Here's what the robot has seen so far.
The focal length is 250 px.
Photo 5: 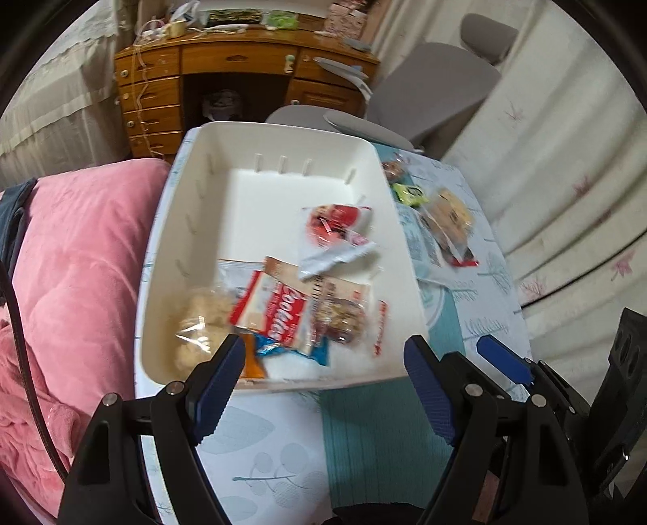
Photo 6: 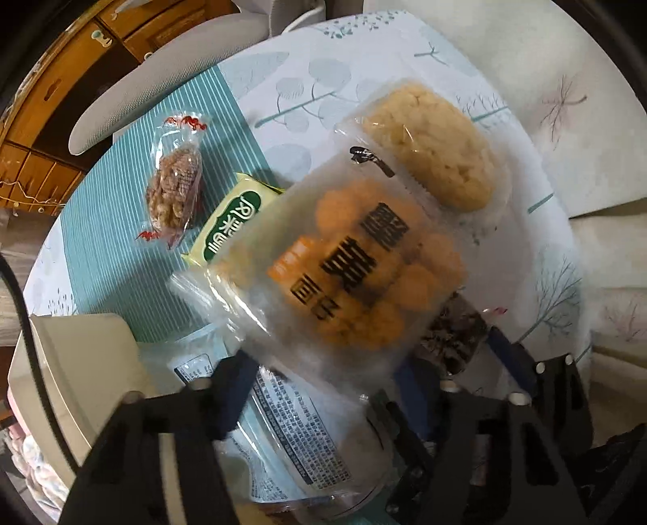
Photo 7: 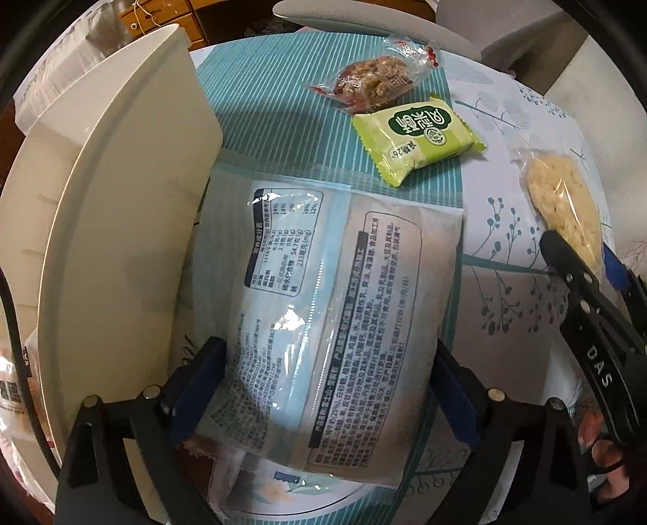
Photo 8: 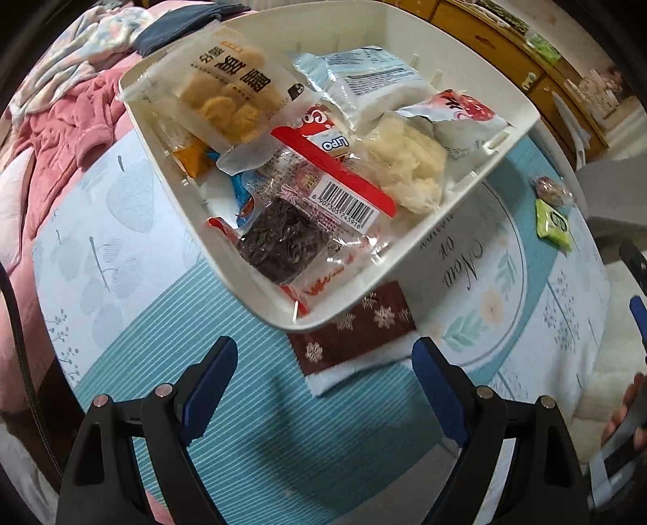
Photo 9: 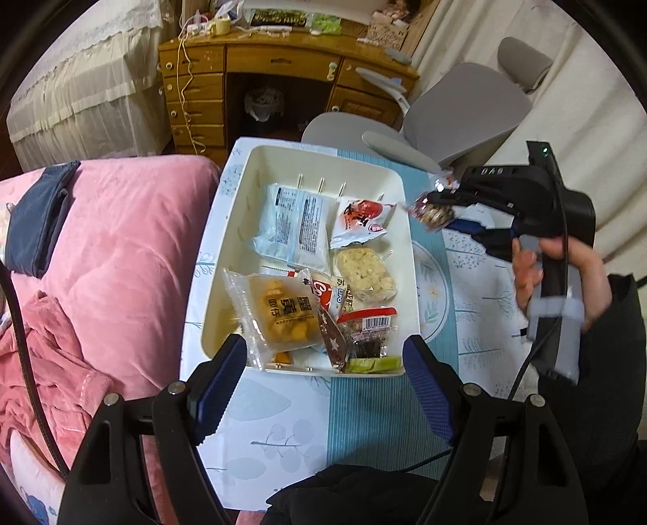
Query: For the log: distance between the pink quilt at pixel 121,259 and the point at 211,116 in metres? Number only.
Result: 0.944
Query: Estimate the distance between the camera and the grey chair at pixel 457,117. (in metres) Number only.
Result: 0.587
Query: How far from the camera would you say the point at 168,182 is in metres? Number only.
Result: 0.514
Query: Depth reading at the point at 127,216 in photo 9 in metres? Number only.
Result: 0.462
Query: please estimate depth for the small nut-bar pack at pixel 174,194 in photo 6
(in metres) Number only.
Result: 0.120
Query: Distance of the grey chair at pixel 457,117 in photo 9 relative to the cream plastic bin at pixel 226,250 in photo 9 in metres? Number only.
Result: 0.776
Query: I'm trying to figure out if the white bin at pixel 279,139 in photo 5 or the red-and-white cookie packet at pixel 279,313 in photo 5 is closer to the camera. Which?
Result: red-and-white cookie packet
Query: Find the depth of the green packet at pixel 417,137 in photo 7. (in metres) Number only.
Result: 0.098
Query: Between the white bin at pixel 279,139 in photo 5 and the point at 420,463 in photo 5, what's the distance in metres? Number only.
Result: 0.477
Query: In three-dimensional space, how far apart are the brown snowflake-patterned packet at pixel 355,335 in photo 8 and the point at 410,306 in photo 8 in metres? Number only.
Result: 0.045
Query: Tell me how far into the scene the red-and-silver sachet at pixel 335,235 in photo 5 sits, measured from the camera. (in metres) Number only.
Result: 0.275
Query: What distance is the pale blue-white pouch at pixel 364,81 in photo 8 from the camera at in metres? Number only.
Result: 0.176
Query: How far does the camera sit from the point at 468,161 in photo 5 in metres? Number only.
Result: 0.525
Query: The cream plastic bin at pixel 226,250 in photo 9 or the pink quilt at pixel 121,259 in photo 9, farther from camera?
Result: pink quilt
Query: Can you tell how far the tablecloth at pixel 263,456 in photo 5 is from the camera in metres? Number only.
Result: 0.201
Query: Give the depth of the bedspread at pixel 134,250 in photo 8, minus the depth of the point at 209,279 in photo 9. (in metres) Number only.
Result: -0.181
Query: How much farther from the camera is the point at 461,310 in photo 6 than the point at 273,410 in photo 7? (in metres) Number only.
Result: 0.048
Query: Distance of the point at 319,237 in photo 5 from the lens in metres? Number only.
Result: 0.278
